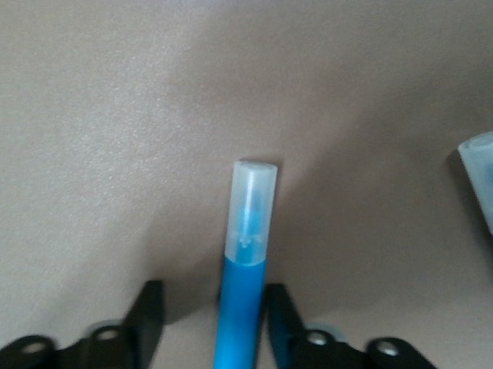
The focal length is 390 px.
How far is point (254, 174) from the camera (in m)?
0.138
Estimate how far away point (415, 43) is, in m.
0.134
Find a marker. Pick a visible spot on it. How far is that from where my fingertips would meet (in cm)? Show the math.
Where the fingertips would meet: pixel (218, 304), depth: about 16.4 cm
Marker: pixel (253, 177), depth: about 13.9 cm
Forward = object depth - fingertip depth = 13.9 - 16.4 = -2.5 cm
Right of the fingertips: about 1.4 cm
Down from the fingertips: about -5.5 cm
Distance = sqrt(forward^2 + right^2 + down^2) = sqrt((-2.5)^2 + 1.4^2 + (-5.5)^2) = 6.2 cm
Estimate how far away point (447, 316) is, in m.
0.150
